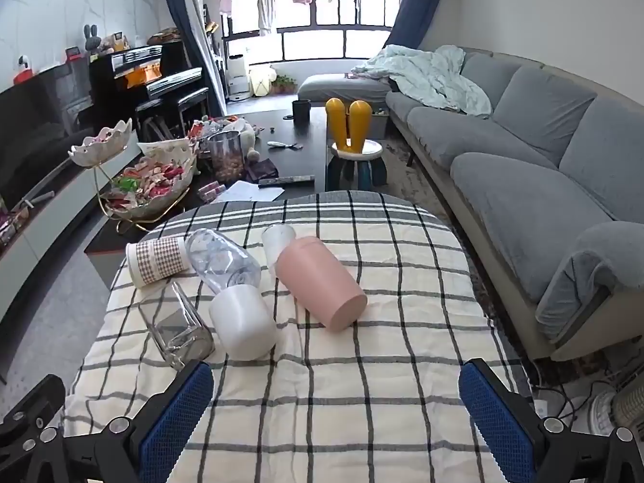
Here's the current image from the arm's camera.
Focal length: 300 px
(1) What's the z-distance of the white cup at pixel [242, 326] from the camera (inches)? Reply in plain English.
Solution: The z-distance from the camera to the white cup at pixel [242, 326] is 11.9 inches.
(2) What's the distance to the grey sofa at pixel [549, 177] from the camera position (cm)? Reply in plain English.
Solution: The z-distance from the camera to the grey sofa at pixel [549, 177] is 93.2 centimeters.
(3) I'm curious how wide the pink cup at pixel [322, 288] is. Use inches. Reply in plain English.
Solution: The breadth of the pink cup at pixel [322, 288] is about 2.8 inches.
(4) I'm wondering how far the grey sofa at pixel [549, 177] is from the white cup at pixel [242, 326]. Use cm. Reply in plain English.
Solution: The real-world distance between the white cup at pixel [242, 326] and the grey sofa at pixel [549, 177] is approximately 124.5 centimeters.
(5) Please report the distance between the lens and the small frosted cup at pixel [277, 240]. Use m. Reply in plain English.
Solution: The small frosted cup at pixel [277, 240] lies at roughly 0.419 meters from the camera.
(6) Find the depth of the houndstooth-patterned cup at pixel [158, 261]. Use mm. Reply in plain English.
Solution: The houndstooth-patterned cup at pixel [158, 261] is at a depth of 388 millimeters.
